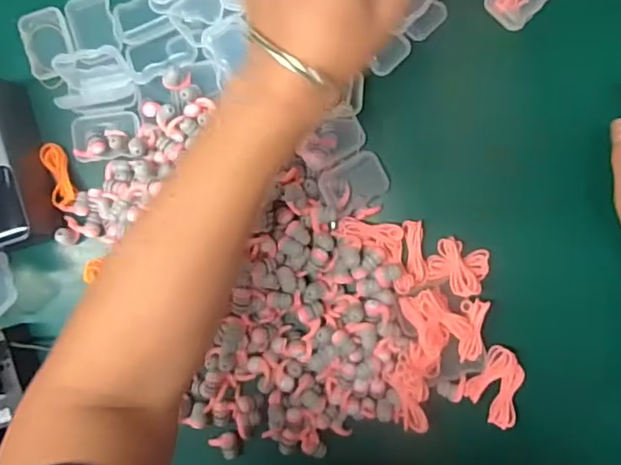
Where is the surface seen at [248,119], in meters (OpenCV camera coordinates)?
(-0.030, -0.055, 0.277)

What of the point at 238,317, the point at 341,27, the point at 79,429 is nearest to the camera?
the point at 341,27

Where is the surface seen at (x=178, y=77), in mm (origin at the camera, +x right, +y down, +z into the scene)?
(-101, -119, 433)

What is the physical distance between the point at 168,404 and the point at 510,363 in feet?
0.840

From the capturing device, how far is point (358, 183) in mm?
442

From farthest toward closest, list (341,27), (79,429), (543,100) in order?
(543,100) → (79,429) → (341,27)

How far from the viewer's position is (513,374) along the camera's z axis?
1.405 ft

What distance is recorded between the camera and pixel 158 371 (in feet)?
0.984

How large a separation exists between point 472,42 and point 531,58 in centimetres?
6.1

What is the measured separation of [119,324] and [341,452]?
1.221 ft

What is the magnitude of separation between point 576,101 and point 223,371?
0.415 m

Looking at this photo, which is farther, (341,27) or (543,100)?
(543,100)

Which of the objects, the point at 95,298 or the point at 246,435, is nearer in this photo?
the point at 95,298

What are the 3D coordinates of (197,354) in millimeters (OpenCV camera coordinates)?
(-60, 65, 311)

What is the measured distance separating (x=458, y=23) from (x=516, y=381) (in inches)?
13.30

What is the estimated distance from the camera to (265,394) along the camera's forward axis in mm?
449

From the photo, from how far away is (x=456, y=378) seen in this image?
0.433 meters

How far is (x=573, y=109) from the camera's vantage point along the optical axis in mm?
542

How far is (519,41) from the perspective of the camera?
21.14 inches

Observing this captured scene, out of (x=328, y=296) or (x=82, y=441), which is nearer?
(x=82, y=441)

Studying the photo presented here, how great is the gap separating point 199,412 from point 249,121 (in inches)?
10.89

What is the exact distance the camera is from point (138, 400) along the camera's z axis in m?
0.301

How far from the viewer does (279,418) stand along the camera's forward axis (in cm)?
44.1
